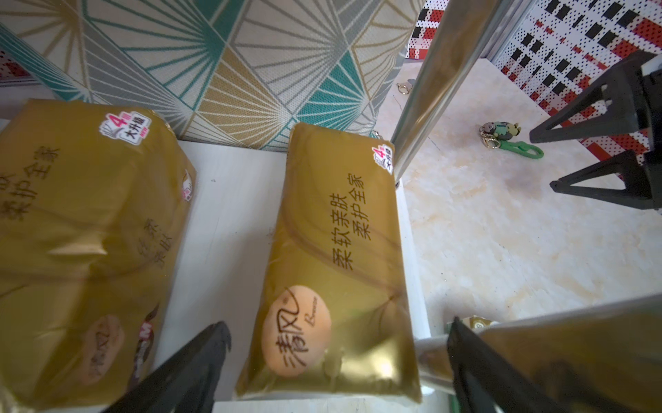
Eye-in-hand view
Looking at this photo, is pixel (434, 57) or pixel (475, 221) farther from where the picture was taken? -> pixel (475, 221)
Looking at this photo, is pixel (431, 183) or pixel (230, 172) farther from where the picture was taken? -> pixel (431, 183)
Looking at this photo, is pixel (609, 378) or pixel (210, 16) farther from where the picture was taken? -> pixel (210, 16)
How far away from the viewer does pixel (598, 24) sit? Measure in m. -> 0.476
